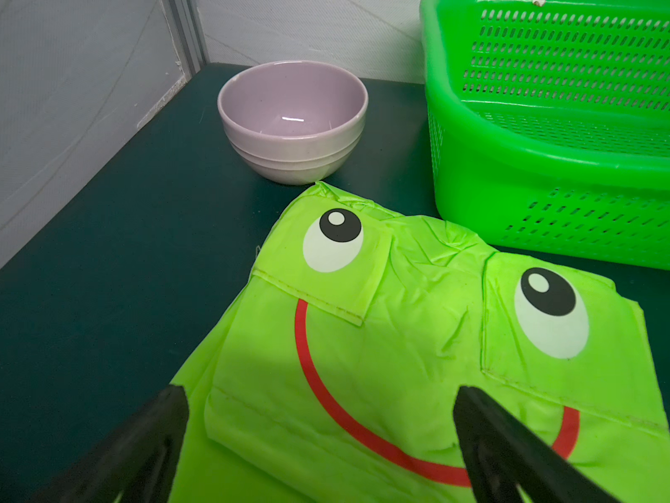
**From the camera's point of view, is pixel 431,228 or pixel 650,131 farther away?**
Pixel 650,131

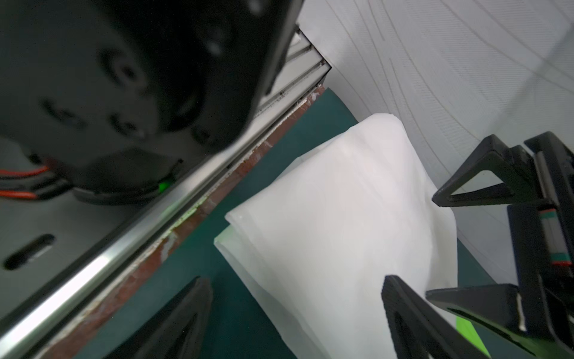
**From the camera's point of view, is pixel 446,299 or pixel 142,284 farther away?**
Pixel 446,299

